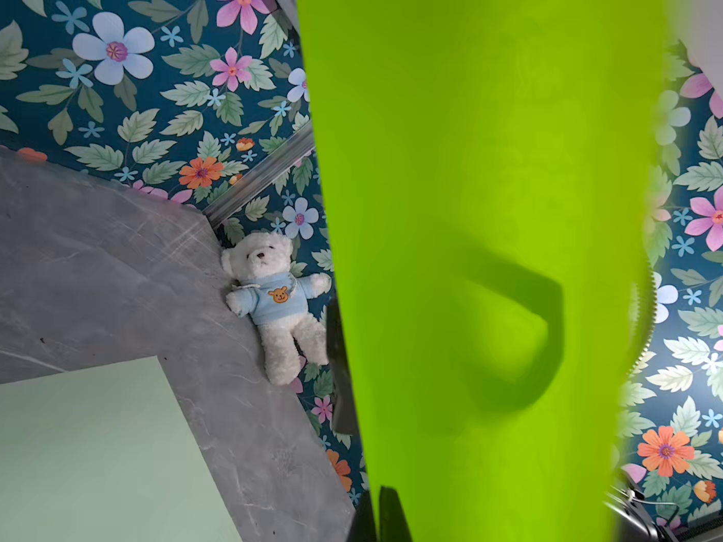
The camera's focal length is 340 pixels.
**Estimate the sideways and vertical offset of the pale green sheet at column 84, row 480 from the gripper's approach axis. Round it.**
30 centimeters left; 21 centimeters down

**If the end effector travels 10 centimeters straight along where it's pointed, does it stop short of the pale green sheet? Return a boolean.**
true

